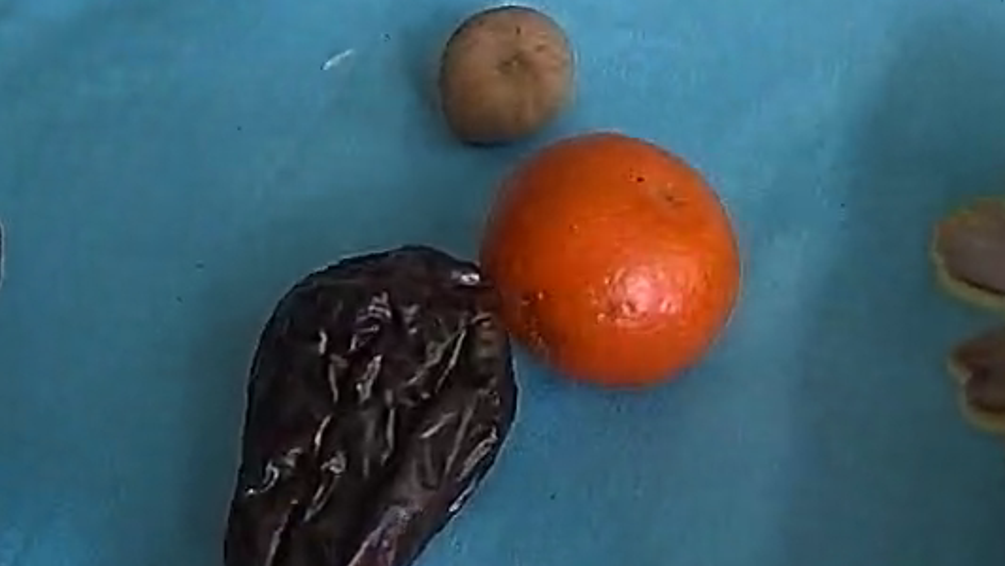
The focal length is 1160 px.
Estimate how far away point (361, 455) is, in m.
0.150
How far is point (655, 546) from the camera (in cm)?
16.2
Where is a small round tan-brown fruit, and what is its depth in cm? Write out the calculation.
Location: (504, 78)
Edge pixels: (440, 76), (574, 76)
Span in the image = 574 - 440 = 134 px
True span: about 2.4 cm
Distance = focal length * true span / span in the image = 1160 * 2.4 / 134 = 20.8 cm
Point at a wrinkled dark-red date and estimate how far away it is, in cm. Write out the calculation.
Location: (379, 376)
Edge pixels: (245, 417), (494, 456)
Span in the image = sqrt((494 - 245)^2 + (456 - 417)^2) = 252 px
True span: about 3.5 cm
Distance = focal length * true span / span in the image = 1160 * 3.5 / 252 = 16.1 cm
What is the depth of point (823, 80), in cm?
21.3
